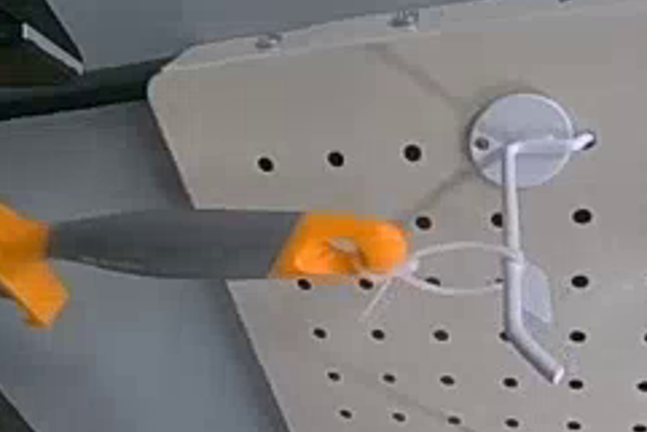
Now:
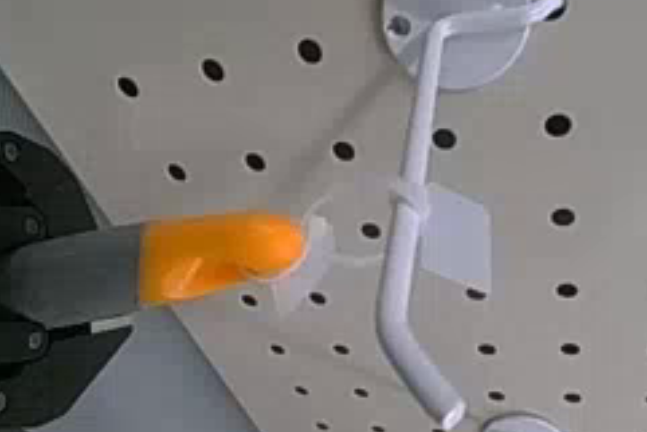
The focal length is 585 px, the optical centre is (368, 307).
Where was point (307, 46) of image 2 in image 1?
[410, 150]
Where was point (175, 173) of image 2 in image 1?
hidden
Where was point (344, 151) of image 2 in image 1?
[424, 223]
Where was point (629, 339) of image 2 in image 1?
[621, 378]
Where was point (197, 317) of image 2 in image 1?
[268, 345]
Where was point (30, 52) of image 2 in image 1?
[196, 134]
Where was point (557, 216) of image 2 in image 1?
[576, 280]
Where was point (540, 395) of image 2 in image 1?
[548, 424]
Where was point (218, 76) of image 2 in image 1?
[339, 163]
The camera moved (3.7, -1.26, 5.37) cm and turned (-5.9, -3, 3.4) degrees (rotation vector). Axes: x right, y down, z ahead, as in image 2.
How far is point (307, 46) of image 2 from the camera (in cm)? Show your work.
Match in image 1: (410, 150)
Lens distortion: small
Without the rotation = (410, 150) rotated by (5.9, 3, -3.4) degrees = (431, 79)
Parallax in x = 431 - 307 = 124 px
Pixels from centre = 431 - 368 = 63 px
Depth = (focal length * move right - pixels from centre * move ahead) / parallax = (585 * 3.7 - 63 * 5.37) / 124 = (2164.5 - 338.31) / 124 = 1826.19 / 124 = 14.7 cm
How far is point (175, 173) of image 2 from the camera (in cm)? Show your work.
Match in image 1: hidden, so can't triangulate
Depth: about 18.6 cm
